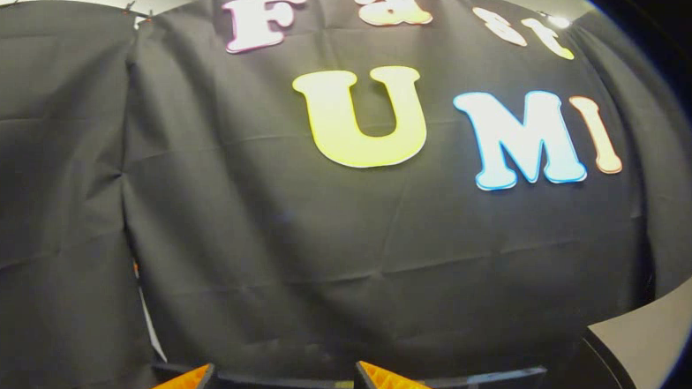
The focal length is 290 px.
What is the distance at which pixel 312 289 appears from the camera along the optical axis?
618mm

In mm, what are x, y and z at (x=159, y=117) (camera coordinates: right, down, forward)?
(-468, -260, 626)

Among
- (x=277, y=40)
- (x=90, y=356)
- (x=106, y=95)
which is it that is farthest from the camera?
(x=277, y=40)

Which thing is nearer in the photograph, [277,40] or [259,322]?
[259,322]

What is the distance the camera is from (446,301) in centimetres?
62.8

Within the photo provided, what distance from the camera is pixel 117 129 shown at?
587mm

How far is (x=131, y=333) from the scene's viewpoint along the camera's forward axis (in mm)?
450

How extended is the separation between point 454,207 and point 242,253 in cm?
51.8

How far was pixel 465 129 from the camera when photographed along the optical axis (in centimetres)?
70.7

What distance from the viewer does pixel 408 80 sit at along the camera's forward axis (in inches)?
28.80

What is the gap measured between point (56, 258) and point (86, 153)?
303mm

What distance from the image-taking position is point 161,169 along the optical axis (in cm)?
59.9

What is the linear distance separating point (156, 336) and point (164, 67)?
35.16 inches

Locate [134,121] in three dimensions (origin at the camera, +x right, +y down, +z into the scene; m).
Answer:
(-0.550, -0.267, 0.617)

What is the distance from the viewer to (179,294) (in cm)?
54.6

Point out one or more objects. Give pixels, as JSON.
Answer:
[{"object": "pale slanted panel", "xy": [655, 334]}]

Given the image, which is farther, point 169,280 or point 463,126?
point 463,126

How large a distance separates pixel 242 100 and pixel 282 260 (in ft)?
1.572
